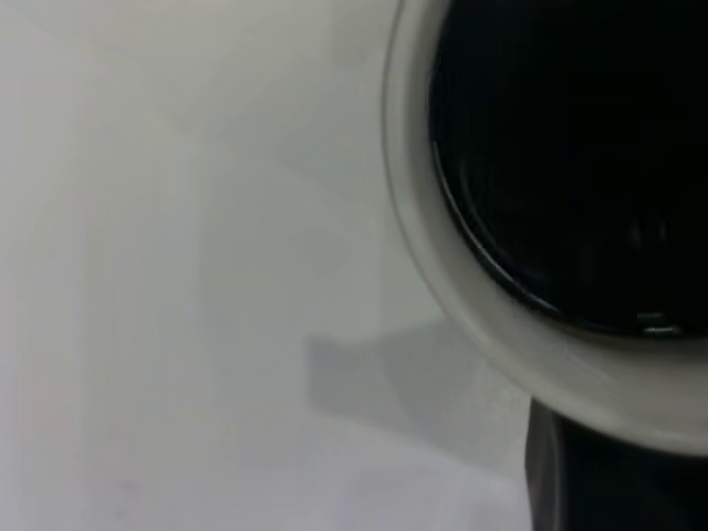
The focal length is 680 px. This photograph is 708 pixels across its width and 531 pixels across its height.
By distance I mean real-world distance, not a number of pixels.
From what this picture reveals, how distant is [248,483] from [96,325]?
7.7cm

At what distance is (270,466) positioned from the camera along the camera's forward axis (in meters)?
0.24

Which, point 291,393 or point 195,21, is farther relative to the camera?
point 291,393

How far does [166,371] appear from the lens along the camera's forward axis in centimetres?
23.7

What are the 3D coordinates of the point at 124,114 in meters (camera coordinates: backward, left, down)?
(-0.213, 0.074, -0.050)

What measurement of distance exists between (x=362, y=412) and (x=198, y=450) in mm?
64

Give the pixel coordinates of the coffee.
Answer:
(574, 166)

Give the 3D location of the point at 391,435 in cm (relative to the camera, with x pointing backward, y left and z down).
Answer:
(-22.3, -1.0, 5.3)

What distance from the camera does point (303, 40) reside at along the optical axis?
0.19 meters

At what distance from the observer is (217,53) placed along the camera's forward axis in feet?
0.66

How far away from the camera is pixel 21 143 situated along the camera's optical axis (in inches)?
8.82

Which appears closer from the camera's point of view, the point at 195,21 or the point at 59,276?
the point at 195,21

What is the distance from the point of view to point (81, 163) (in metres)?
0.22

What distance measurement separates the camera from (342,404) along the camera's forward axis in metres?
0.22

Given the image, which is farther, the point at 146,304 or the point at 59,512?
the point at 59,512

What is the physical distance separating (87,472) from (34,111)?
0.437ft

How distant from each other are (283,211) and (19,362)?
4.75 inches

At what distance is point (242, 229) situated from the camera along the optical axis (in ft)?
0.70
